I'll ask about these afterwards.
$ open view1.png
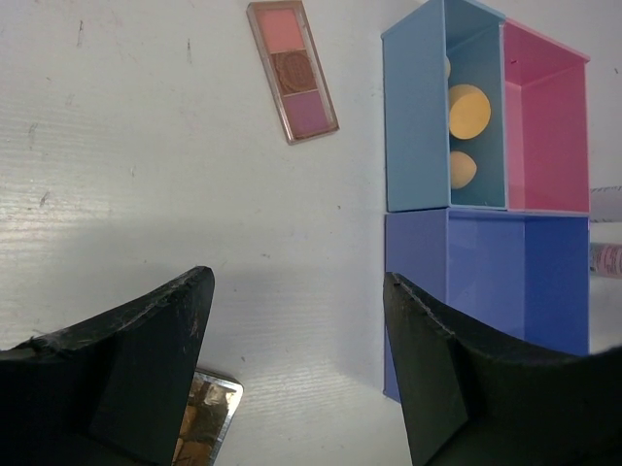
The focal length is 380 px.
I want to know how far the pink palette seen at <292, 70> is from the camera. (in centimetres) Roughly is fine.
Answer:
29 centimetres
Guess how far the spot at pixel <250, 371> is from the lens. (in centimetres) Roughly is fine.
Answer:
28 centimetres
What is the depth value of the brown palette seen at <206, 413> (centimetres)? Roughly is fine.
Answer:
26 centimetres
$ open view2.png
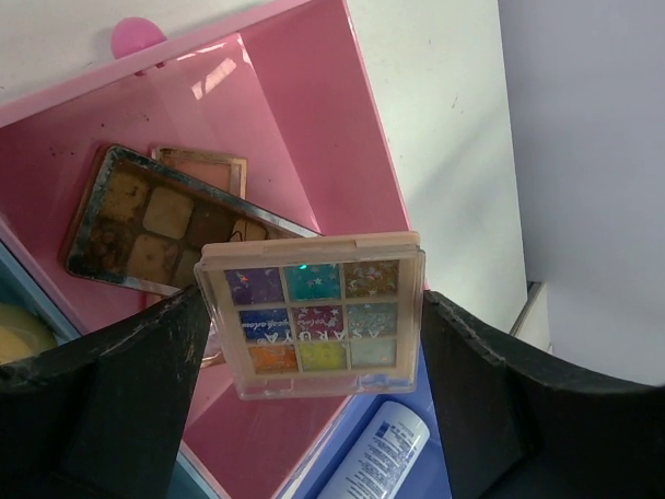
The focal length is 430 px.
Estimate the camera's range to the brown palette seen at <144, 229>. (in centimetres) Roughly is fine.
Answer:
18 centimetres
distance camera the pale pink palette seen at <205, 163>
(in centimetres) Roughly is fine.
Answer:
20 centimetres
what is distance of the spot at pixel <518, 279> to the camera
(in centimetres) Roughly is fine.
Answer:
58 centimetres
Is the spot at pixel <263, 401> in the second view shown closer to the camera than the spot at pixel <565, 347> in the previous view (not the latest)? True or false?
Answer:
True
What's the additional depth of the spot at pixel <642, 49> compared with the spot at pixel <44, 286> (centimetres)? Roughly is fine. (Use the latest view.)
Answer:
32 centimetres
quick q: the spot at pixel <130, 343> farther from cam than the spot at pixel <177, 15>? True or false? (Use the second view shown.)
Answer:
False
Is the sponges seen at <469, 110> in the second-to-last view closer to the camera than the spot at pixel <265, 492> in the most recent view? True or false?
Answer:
False
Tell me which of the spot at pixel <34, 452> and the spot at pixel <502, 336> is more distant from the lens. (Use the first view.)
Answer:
The spot at pixel <502, 336>
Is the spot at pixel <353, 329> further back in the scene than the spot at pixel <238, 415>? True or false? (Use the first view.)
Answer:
True
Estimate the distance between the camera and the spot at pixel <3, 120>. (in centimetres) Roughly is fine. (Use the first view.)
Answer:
21 centimetres
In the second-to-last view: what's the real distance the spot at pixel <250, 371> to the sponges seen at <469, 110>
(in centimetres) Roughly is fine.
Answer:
27 centimetres
